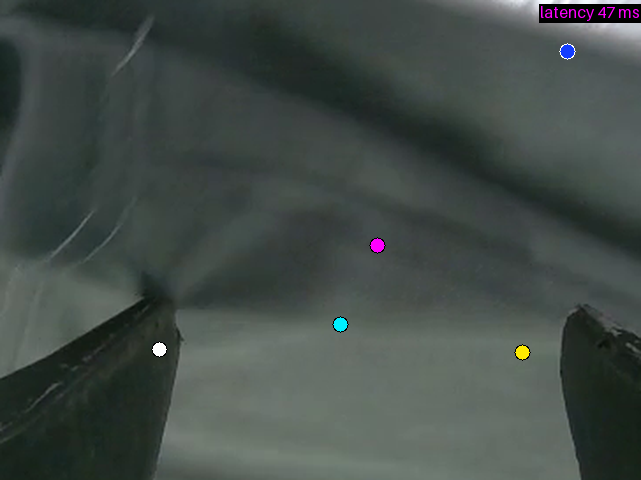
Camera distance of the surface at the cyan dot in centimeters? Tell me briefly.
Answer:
That's 19.9 centimeters.
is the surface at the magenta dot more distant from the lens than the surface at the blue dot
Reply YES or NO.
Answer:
YES.
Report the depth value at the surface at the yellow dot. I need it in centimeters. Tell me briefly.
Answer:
Looks like 20.9 centimeters.
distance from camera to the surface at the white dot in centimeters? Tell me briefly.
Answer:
That's 14.2 centimeters.
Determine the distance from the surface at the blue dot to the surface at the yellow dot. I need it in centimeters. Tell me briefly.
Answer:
Looks like 9.0 centimeters.
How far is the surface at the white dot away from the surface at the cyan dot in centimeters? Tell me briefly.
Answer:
That's roughly 6.6 centimeters.
